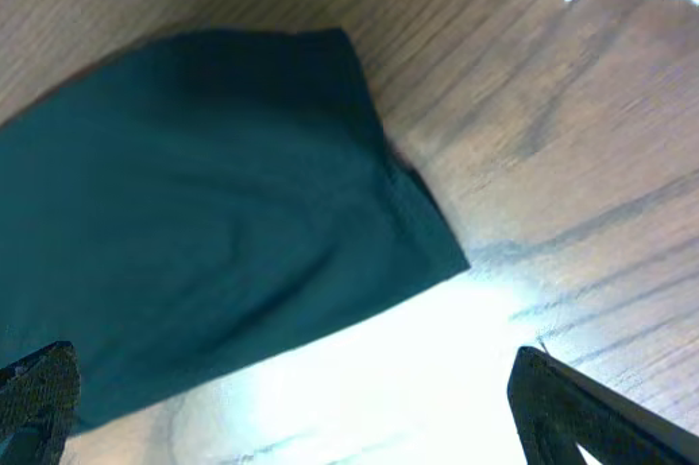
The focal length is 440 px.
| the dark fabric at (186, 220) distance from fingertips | 107 mm |
